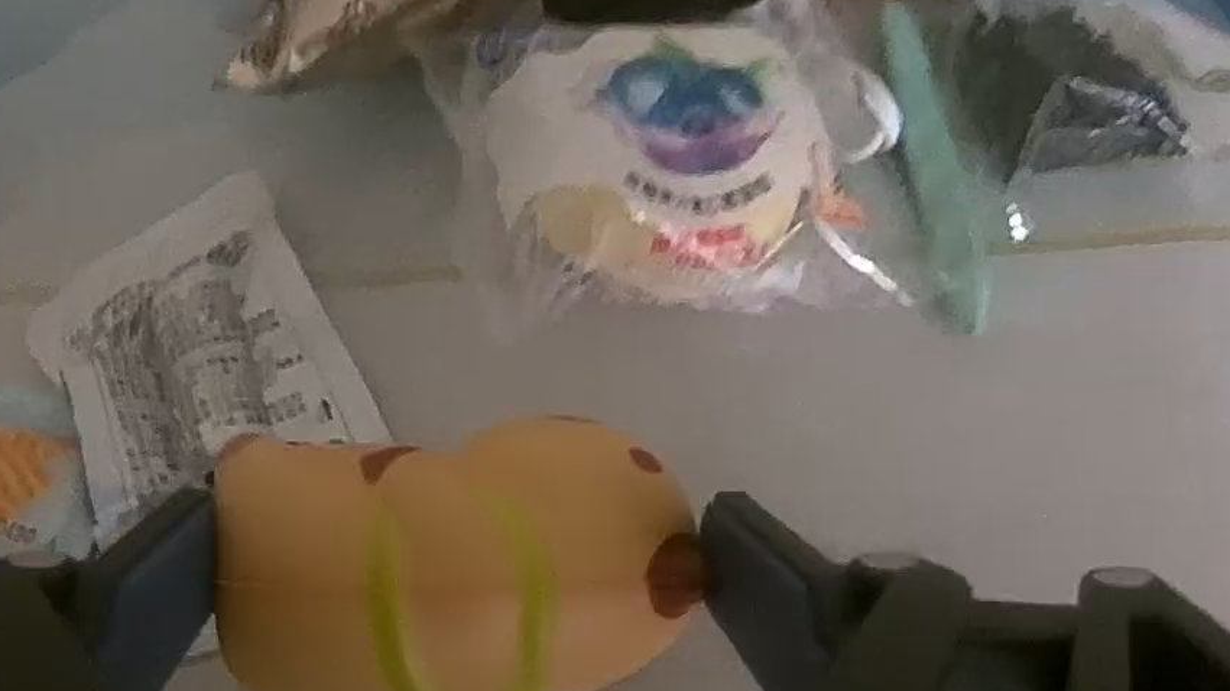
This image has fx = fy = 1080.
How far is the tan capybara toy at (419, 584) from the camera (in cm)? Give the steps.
Actual span ≈ 6.0 cm
Endpoints: (217, 597), (701, 568)
Span in the image = √((701 − 217)² + (597 − 568)²) = 485 px
Depth = focal length × actual span / span in the image = 1080 × 6.0 / 485 = 13.4 cm
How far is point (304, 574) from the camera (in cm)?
12.5
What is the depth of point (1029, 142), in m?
0.21
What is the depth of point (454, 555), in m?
0.12
